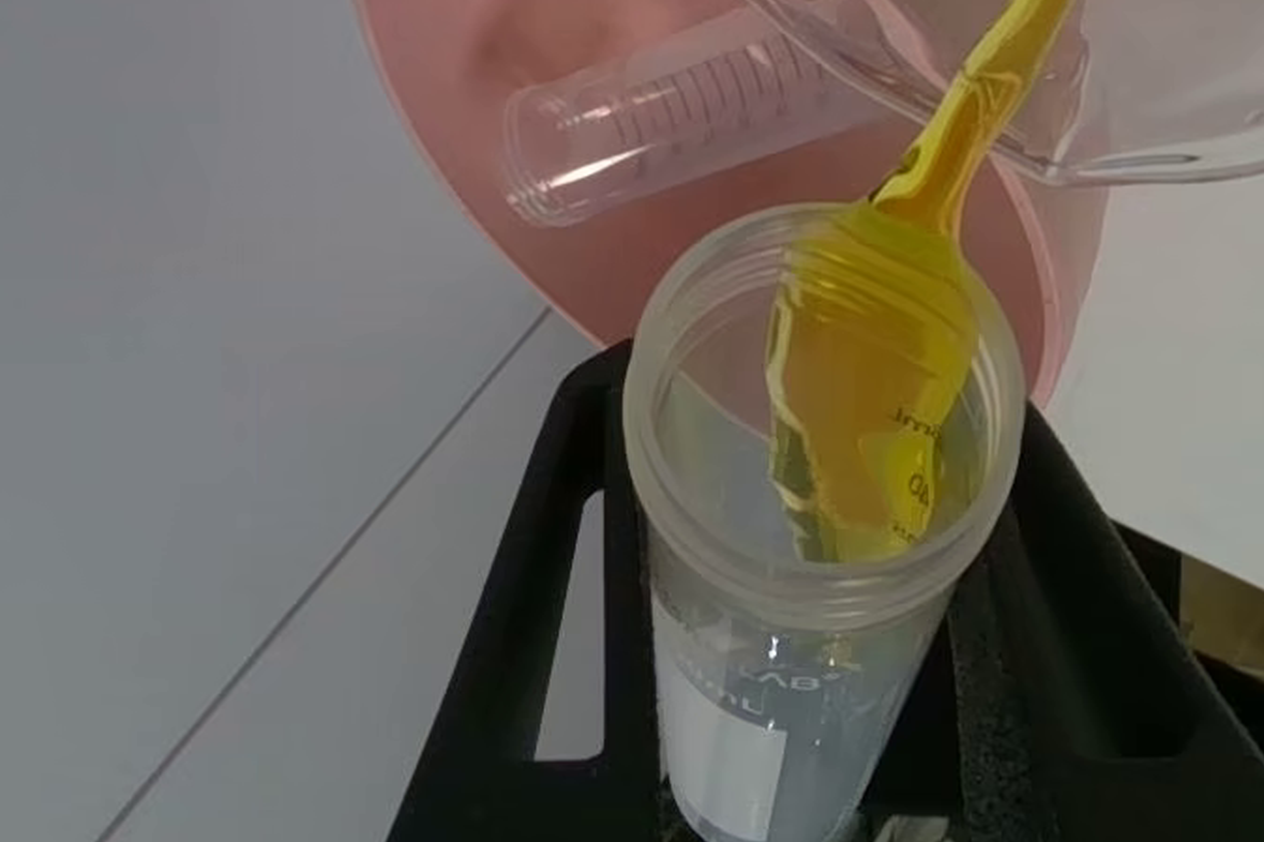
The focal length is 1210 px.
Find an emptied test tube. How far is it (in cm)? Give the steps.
Position in the image: (713, 98)
Endpoints: (656, 44), (702, 175)
Size in pixels = sqrt((702 - 656)**2 + (175 - 44)**2) = 139 px
Real size ~ 2.9 cm
Distance from the camera = focal length * real size / size in pixels = 1210 * 2.9 / 139 = 25.2 cm
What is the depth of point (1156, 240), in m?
0.27
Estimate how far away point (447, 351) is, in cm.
41.4
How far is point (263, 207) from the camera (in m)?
0.32
